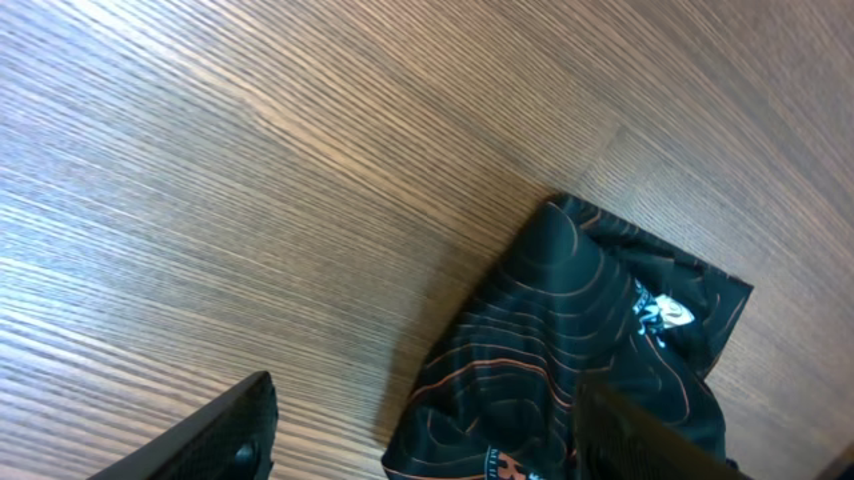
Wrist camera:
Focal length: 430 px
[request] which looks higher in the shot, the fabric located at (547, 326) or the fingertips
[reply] The fabric located at (547, 326).
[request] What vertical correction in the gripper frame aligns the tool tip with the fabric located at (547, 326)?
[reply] Down: 6.8 cm.
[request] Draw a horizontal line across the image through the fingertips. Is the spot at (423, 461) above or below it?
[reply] Below.
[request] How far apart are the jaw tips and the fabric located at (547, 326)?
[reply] 14.8 cm.
